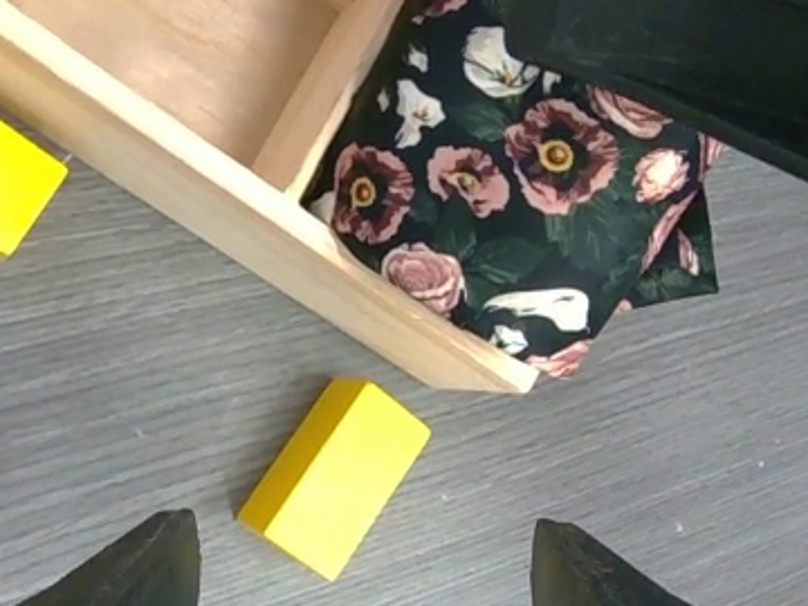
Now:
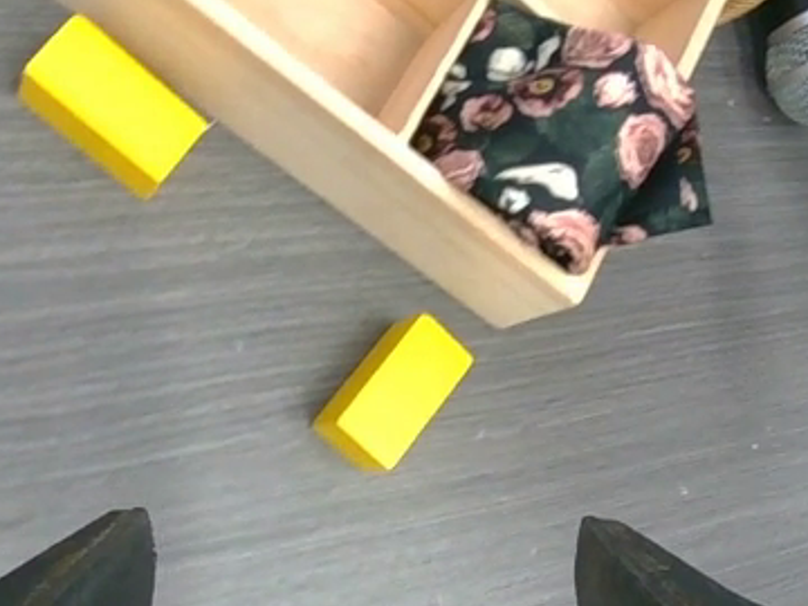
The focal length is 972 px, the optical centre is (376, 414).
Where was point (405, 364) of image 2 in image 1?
[347, 451]
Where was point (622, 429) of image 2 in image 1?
[610, 467]
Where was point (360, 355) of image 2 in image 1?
[293, 423]
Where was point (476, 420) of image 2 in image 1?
[438, 482]
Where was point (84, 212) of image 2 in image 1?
out of view
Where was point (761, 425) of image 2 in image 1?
[769, 438]
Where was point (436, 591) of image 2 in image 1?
out of view
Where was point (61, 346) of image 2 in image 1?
out of view
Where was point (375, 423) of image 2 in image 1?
[312, 528]
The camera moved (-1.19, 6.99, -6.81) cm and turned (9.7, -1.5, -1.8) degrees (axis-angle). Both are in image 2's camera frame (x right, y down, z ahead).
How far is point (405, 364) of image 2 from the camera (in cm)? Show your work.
Same point in image 1: (347, 451)
Lens distortion: small
Without the rotation = (347, 451) rotated by (-9.7, 1.5, 1.8) degrees = (368, 618)
Disparity in y = 618 − 364 = 254 px
Pixels from centre = 618 − 414 = 204 px
Depth = (focal length × move down − pixels from centre × move ahead) / disparity = (972 × 6.99 − 204 × (-6.81)) / 254 = (6794.28 − (-1389.24)) / 254 = 8183.52 / 254 = 32.2 cm
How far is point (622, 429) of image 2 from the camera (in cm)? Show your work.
Same point in image 1: (610, 467)
Lens distortion: small
Without the rotation = (610, 467) rotated by (-9.7, 1.5, 1.8) degrees = (639, 644)
Disparity in y = 644 − 429 = 215 px
Pixels from centre = 644 − 414 = 230 px
Depth = (focal length × move down − pixels from centre × move ahead) / disparity = (972 × 6.99 − 230 × (-6.81)) / 215 = (6794.28 − (-1566.3)) / 215 = 8360.58 / 215 = 38.9 cm
